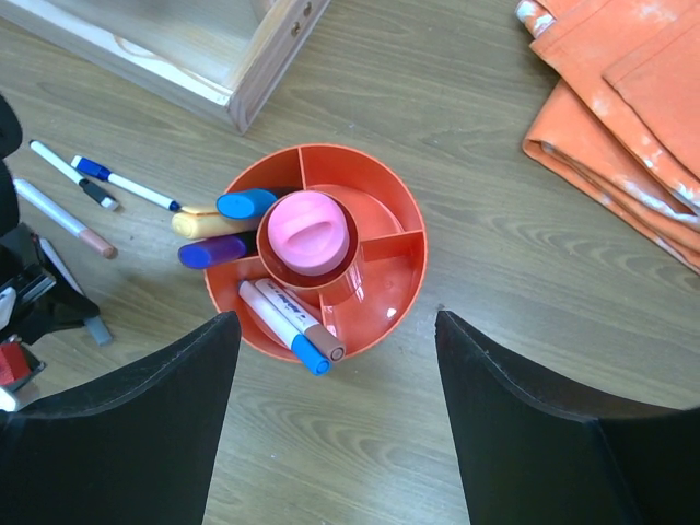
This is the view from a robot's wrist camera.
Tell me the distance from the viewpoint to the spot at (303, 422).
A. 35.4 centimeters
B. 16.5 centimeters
A

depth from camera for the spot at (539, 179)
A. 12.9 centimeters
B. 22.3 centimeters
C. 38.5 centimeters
C

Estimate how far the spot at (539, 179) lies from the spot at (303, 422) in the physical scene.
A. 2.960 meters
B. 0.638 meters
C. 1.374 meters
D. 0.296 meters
D

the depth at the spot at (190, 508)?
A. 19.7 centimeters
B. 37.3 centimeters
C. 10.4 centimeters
C

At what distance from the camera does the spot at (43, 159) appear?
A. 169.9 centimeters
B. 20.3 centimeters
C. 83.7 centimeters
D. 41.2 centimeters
D

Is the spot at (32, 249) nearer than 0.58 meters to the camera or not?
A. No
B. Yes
B

